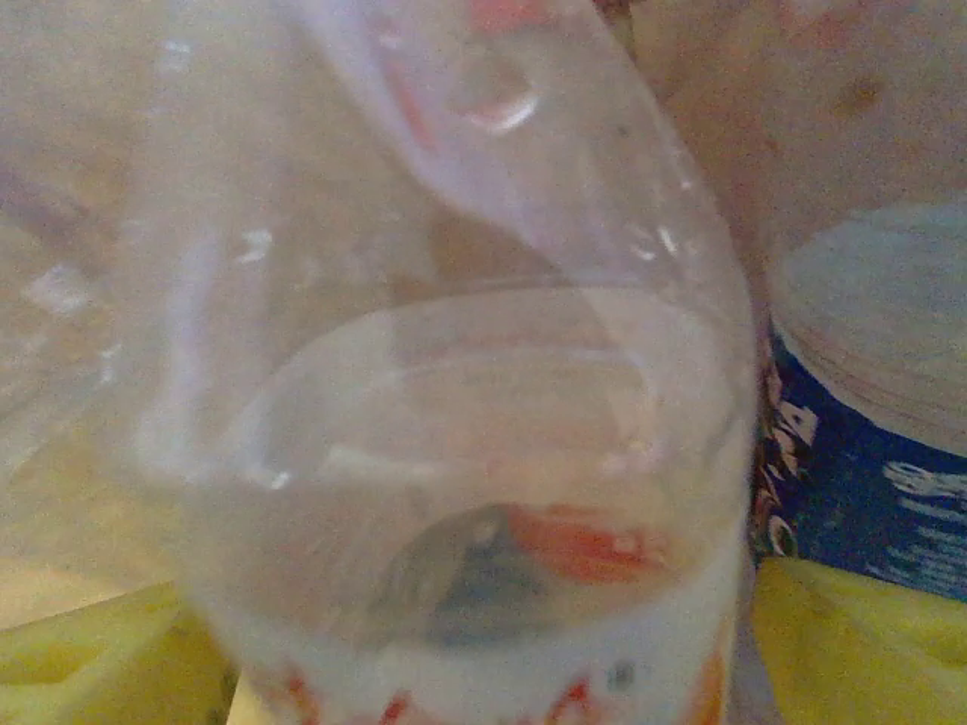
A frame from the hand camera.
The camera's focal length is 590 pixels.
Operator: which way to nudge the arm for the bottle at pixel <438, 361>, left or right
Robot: Going by the photo, left.
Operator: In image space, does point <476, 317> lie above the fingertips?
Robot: Yes.
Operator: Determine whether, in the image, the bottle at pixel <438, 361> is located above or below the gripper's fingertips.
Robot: The bottle at pixel <438, 361> appears above the gripper's fingertips in the image.
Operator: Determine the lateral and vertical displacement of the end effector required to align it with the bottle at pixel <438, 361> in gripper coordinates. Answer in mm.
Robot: It's 26 millimeters left and 47 millimeters down in the gripper's frame.
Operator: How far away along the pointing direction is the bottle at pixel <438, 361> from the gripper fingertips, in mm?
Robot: Around 190 millimeters forward.
